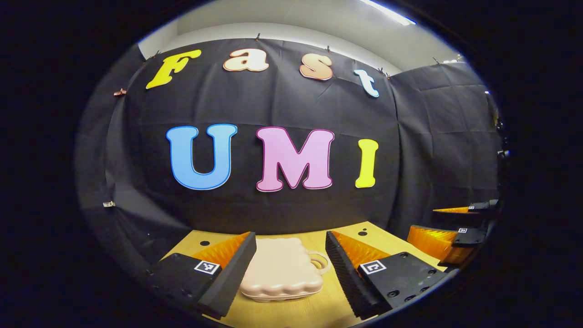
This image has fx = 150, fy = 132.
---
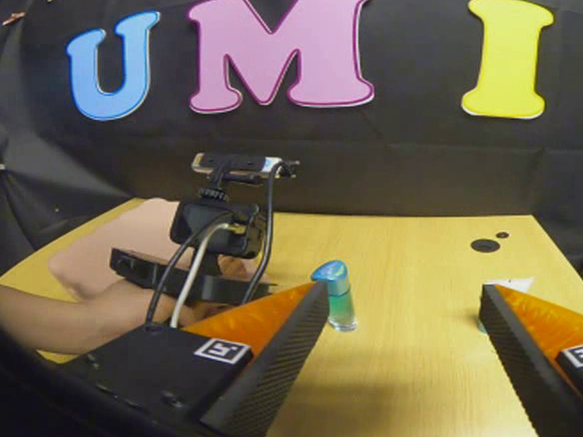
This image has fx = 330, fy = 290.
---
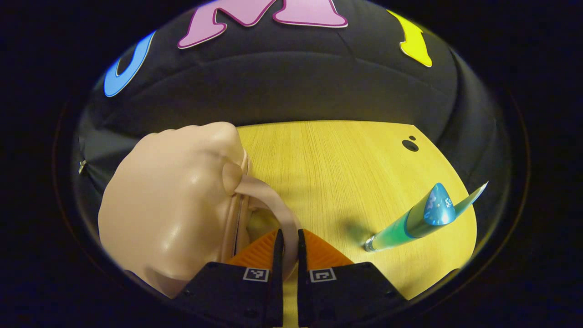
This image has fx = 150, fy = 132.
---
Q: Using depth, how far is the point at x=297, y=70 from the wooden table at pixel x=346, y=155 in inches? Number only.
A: 9.8
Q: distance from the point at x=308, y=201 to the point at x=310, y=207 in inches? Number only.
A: 0.6
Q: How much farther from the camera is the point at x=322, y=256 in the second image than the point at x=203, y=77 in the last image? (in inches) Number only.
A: 12.7
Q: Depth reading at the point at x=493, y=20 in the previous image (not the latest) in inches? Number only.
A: 13.8
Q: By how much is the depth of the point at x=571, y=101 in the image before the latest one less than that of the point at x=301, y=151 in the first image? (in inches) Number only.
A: 12.3
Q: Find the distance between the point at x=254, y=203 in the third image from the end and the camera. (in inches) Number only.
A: 26.6
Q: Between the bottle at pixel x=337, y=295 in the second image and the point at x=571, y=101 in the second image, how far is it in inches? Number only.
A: 23.0
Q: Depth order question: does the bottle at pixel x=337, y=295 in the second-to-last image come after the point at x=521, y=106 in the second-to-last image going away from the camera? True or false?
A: False
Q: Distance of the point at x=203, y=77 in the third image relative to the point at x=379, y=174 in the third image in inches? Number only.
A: 18.9
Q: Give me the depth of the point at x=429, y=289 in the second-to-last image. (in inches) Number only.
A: 17.1
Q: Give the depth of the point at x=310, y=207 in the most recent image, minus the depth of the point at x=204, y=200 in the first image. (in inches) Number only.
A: -15.2
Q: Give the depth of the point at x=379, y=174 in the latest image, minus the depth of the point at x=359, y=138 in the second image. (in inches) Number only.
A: -10.6
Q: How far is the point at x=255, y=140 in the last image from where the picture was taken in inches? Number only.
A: 14.7
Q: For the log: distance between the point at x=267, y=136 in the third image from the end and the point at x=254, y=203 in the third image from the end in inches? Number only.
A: 14.4
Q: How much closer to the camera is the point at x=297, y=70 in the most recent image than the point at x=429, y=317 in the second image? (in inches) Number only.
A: 4.9
